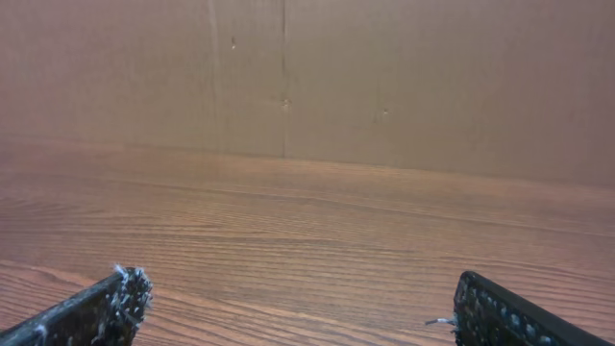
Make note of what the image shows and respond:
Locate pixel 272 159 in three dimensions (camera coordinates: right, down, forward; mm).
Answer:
(-67, -26, 652)

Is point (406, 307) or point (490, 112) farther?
point (490, 112)

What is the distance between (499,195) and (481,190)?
0.026 m

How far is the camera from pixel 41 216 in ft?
1.480

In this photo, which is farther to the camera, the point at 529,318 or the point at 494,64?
the point at 494,64

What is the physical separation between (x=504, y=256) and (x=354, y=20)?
0.428 m

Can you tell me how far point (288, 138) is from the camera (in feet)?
2.096

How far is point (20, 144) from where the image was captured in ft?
2.383

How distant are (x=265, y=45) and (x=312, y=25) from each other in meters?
0.095

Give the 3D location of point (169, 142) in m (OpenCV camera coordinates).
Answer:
(-0.303, -0.064, 0.698)

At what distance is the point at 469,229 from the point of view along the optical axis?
0.429 meters

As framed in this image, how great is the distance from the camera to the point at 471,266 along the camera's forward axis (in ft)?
1.195

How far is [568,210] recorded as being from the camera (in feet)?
1.555

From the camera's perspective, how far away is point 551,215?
46.0 centimetres

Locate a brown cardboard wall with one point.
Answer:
(288, 77)

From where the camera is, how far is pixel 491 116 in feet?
1.801

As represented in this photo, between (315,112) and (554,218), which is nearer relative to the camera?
(554,218)

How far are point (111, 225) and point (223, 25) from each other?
397 mm
